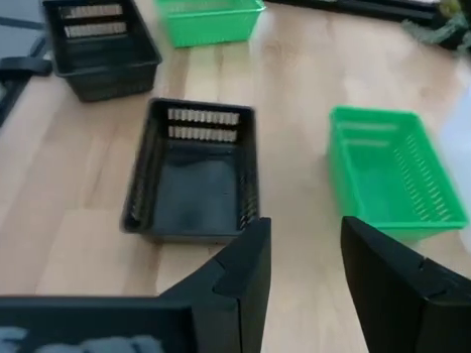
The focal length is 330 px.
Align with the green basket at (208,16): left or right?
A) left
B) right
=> A) left
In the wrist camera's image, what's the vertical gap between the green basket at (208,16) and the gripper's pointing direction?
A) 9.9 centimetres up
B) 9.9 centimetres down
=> A) 9.9 centimetres up
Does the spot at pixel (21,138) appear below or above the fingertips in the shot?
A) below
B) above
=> B) above
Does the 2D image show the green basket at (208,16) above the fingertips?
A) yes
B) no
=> A) yes
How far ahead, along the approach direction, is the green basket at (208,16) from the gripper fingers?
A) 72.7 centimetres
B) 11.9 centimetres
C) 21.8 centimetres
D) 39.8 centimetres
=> D) 39.8 centimetres
